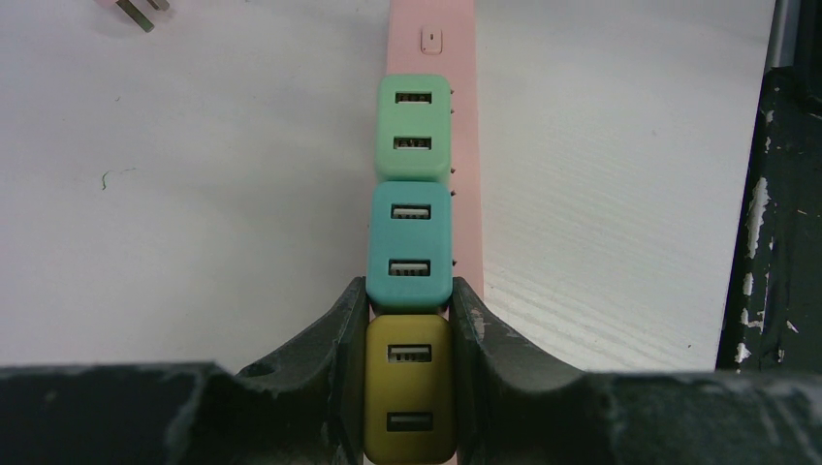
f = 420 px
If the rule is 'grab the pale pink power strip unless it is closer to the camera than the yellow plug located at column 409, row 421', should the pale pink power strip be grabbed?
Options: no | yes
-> yes
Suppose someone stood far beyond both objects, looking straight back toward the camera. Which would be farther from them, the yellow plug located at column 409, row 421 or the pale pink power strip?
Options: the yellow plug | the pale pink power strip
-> the yellow plug
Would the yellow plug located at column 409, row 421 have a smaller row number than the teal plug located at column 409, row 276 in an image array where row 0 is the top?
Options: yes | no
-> no
